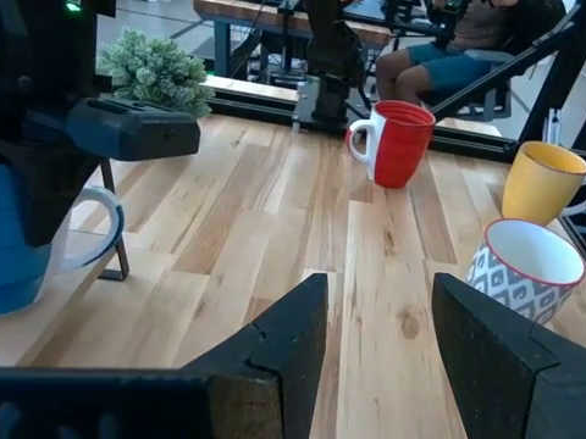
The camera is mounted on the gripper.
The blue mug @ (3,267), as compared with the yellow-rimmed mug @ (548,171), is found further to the left in the image.
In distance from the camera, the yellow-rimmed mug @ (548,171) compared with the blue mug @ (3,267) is farther.
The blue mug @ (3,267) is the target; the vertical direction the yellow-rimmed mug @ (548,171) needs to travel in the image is down.
